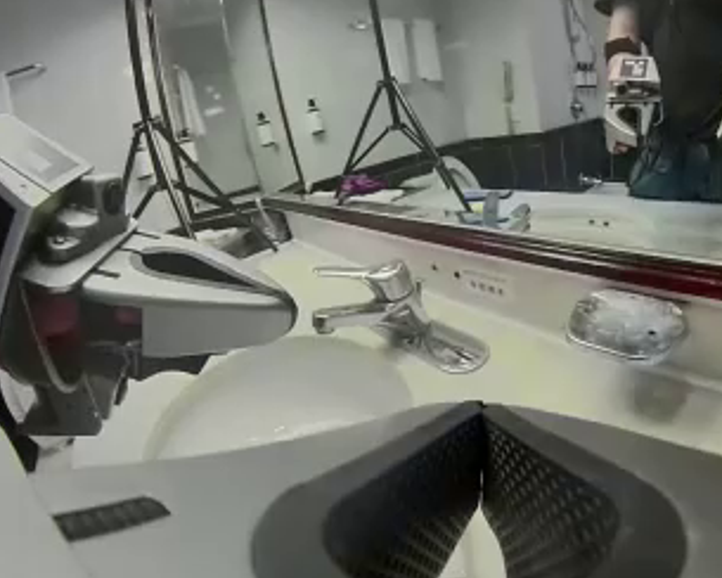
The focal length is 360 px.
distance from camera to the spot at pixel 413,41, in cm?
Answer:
173.5 cm
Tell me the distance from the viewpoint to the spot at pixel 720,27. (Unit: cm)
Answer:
33.5 cm
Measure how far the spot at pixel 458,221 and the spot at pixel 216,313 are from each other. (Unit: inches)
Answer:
15.4 in
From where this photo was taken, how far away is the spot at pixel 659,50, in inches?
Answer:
18.6 in
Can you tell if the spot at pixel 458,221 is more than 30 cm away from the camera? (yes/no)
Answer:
Yes
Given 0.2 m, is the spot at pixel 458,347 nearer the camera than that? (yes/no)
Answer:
No
